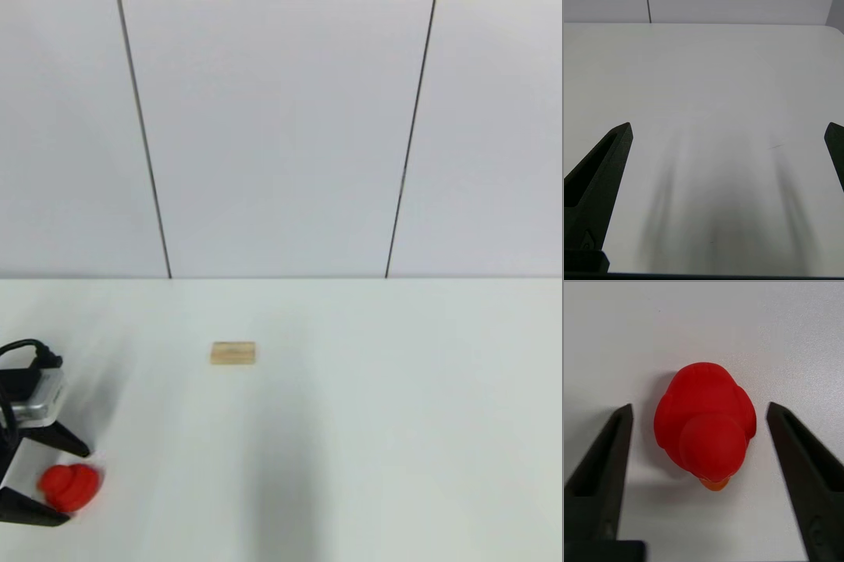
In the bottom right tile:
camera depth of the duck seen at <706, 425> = 0.098 m.
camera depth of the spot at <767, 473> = 0.139 m.
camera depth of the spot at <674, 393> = 0.113 m.
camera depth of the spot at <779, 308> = 0.137 m.
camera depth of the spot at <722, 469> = 0.097 m.
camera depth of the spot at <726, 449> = 0.096 m.
